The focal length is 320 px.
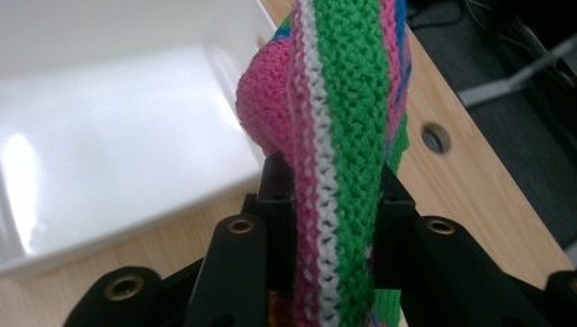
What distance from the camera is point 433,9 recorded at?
1640 mm

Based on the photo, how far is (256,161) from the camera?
338mm

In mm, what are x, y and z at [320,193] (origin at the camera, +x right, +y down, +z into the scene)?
(7, 7, 73)

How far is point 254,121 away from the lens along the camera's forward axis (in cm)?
9.7

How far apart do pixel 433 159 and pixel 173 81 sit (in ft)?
1.09

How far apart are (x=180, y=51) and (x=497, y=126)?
1540 millimetres

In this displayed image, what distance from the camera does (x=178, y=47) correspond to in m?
0.35

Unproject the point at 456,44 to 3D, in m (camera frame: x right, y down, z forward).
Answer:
(0.847, -0.600, 1.585)

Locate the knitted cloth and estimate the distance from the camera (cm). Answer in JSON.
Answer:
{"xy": [339, 120], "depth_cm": 7.6}

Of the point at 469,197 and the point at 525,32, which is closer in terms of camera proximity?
the point at 469,197

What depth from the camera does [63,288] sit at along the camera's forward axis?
24.8cm

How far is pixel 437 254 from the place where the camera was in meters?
0.06

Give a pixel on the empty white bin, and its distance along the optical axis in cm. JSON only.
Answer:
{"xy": [91, 60], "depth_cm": 31.7}

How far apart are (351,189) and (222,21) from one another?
0.33 m

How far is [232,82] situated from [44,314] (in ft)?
0.88

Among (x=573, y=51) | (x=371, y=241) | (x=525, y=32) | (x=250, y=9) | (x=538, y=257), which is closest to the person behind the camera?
(x=371, y=241)

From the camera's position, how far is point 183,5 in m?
0.32

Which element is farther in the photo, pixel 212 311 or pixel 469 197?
pixel 469 197

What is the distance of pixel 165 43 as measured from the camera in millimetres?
344
